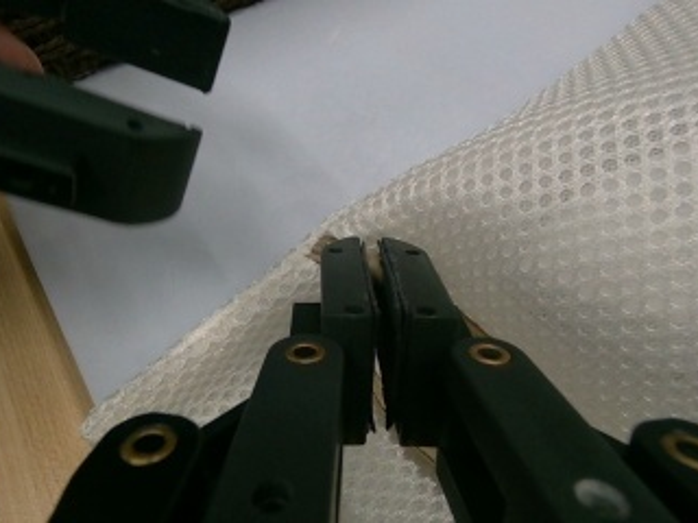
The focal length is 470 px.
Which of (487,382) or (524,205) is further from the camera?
(524,205)

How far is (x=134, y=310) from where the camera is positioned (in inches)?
5.83

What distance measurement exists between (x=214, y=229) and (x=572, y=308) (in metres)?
0.12

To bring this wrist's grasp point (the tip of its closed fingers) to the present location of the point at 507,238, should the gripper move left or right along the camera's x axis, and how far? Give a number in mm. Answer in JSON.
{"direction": "right", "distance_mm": 29}

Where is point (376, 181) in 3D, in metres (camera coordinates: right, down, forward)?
(0.010, -0.029, 0.174)

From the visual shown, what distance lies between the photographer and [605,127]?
0.312ft

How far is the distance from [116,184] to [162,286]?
73 millimetres

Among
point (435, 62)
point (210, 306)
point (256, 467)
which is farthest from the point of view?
point (435, 62)

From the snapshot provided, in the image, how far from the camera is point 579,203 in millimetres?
94

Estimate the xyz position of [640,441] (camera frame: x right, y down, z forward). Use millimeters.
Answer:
(34, 21, 56)

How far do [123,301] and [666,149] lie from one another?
0.488 feet

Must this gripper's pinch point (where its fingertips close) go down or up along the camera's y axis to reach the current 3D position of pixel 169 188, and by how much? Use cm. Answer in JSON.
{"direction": "up", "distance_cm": 2.3}

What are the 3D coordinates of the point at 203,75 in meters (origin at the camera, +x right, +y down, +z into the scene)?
(-0.042, -0.055, 0.136)

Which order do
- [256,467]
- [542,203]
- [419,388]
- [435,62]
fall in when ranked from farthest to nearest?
1. [435,62]
2. [542,203]
3. [419,388]
4. [256,467]

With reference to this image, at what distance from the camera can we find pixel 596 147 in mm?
95

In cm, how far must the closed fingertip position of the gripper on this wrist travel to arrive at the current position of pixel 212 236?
7.4

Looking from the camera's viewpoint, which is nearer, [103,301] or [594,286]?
[594,286]

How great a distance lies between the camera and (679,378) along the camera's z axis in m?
0.09

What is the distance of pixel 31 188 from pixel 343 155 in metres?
0.12

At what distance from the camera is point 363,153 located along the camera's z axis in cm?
18.2

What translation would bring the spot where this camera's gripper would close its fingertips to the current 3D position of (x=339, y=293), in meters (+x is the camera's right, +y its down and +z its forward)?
(-0.005, -0.003, -0.032)

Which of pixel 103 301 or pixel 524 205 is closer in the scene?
pixel 524 205

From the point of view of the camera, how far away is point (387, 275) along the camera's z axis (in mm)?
92

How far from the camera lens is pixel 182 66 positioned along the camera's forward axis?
13.4 centimetres

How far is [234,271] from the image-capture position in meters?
0.15

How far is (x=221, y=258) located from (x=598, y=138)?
0.374ft
